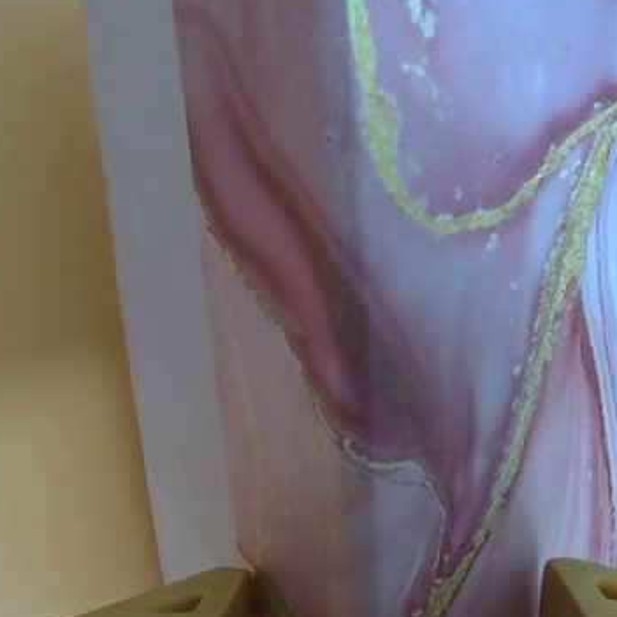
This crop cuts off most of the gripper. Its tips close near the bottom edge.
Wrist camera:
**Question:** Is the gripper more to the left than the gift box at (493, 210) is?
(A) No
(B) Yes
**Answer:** B

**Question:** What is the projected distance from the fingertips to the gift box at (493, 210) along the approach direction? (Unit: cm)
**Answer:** 0.8 cm.

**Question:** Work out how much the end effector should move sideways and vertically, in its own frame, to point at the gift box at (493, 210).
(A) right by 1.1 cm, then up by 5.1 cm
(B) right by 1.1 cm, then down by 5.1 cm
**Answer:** A

